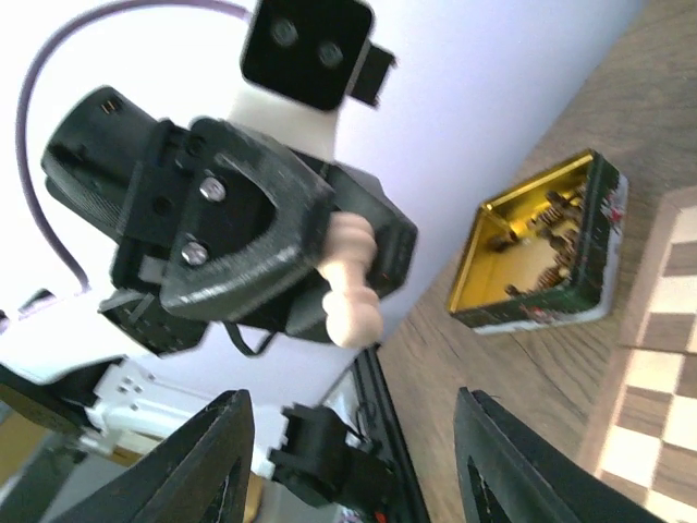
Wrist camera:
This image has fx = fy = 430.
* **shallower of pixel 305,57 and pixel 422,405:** pixel 305,57
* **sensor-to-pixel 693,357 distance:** 10.5 in
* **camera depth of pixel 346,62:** 6.4 in
